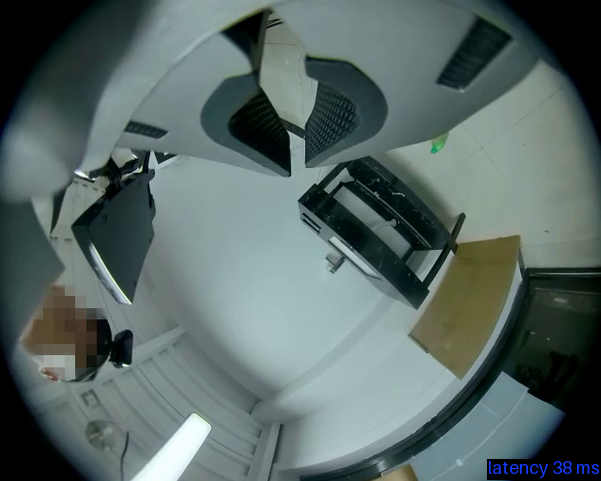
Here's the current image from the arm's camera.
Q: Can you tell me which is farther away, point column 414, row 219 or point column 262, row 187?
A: point column 262, row 187
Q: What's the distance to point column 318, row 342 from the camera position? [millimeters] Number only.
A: 1165
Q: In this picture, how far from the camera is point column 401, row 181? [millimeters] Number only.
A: 751
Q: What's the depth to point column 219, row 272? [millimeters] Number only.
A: 1301
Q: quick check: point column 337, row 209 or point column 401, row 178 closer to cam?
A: point column 337, row 209
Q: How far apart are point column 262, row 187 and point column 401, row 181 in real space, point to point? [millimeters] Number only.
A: 1188
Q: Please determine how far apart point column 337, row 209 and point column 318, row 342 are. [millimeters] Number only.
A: 1191
